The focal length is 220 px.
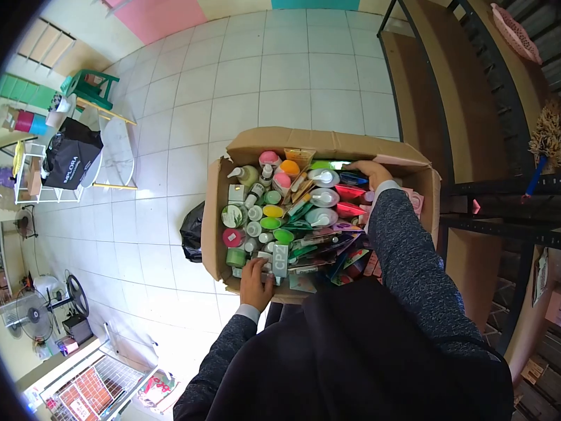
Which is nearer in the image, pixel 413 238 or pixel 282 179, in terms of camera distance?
pixel 413 238

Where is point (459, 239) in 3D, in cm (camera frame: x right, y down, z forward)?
(69.3, 11.0, 62.0)

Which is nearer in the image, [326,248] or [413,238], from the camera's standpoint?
[413,238]

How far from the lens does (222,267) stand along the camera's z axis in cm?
54.4

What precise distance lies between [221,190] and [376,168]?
37.5 centimetres

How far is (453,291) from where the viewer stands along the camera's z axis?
19.4 cm

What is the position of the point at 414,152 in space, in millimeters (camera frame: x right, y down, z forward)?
(370, -167, 502)

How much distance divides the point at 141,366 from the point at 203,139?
201.7cm

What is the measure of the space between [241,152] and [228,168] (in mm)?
57

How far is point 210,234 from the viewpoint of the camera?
0.55 metres

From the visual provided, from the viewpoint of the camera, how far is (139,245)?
124.6cm

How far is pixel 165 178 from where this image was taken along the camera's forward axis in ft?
4.00

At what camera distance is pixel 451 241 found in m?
0.64

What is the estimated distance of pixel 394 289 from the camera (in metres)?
0.25

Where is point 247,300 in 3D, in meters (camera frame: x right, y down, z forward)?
(-0.076, 0.198, 0.447)

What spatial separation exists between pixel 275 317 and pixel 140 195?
1151 millimetres

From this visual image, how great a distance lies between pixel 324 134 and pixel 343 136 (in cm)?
5.7

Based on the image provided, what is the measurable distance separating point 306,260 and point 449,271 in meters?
0.63

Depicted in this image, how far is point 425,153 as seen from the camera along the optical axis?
3.431 feet

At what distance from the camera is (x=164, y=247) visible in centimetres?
124.1
